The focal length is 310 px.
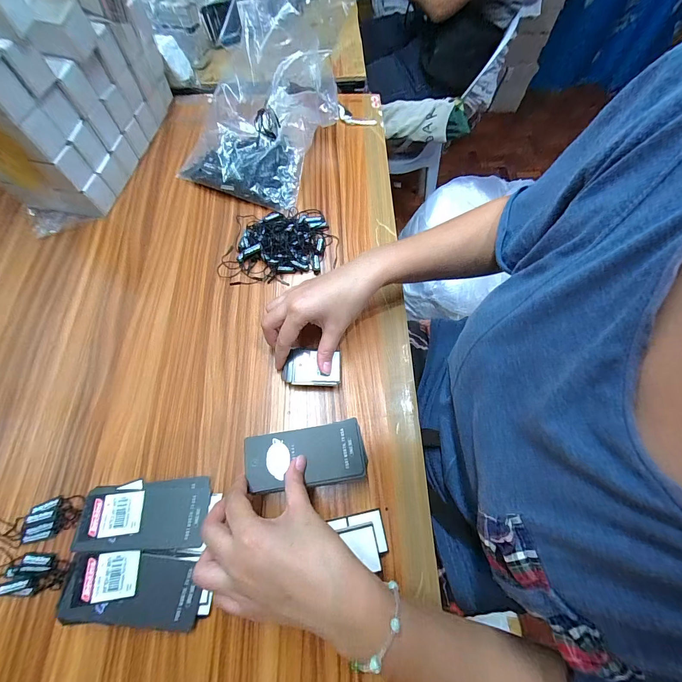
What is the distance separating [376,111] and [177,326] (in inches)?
19.21

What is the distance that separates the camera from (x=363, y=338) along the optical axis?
1.250 feet

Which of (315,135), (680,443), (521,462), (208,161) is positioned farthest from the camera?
(315,135)

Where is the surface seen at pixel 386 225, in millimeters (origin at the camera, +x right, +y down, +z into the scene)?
(65, -166, 451)

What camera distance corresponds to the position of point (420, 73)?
0.898m

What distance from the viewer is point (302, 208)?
1.516 feet

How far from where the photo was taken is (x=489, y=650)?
22.4 centimetres

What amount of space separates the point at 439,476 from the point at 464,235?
0.282 m

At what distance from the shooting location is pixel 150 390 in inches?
13.93

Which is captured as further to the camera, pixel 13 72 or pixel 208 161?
pixel 208 161

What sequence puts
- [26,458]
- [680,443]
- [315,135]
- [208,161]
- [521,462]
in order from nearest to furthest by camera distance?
[680,443]
[521,462]
[26,458]
[208,161]
[315,135]

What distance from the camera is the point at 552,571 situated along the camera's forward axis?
6.82 inches

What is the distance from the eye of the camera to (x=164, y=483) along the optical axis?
1.012 ft

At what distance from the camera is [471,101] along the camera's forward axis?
54.40 inches

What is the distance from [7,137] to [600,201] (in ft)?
1.815

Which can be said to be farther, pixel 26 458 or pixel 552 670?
pixel 26 458

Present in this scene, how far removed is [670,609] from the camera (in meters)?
0.127

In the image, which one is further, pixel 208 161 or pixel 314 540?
pixel 208 161

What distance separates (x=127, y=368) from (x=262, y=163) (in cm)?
32.4

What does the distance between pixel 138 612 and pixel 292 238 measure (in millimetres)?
405

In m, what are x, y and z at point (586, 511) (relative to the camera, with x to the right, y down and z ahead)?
(0.128, 0.089, 0.163)

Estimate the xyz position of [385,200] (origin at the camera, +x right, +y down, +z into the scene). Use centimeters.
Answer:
(6.8, -21.3, 47.6)

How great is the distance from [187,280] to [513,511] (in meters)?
0.419
